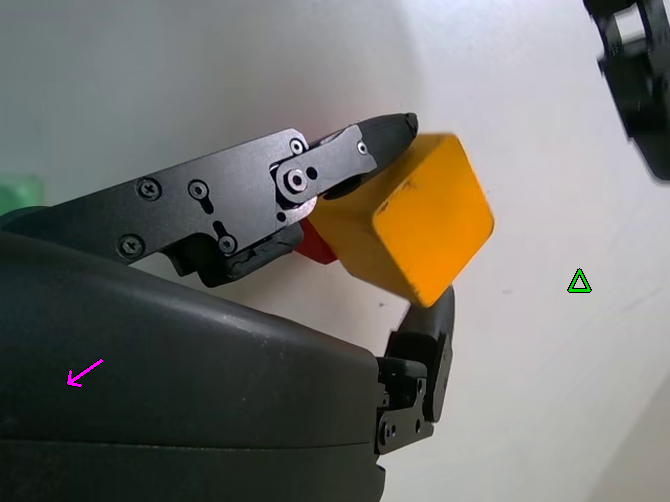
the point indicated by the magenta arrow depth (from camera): 1.9 inches
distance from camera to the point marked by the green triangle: 16.0 inches
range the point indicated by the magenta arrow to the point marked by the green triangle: 17.6 inches
